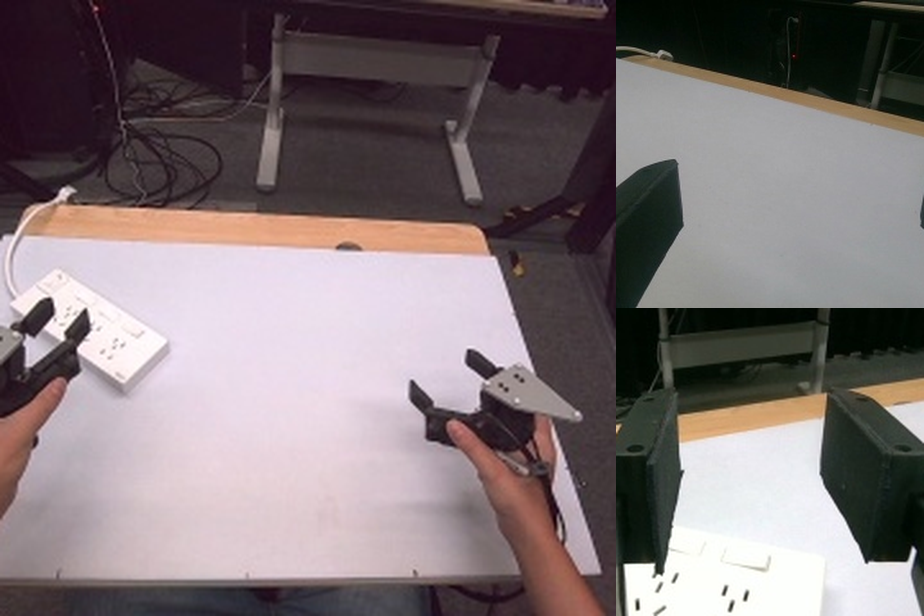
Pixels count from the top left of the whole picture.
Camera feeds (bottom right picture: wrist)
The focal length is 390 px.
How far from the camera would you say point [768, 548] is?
~257 mm.
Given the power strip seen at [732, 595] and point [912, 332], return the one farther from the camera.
Point [912, 332].
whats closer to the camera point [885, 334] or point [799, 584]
Point [799, 584].
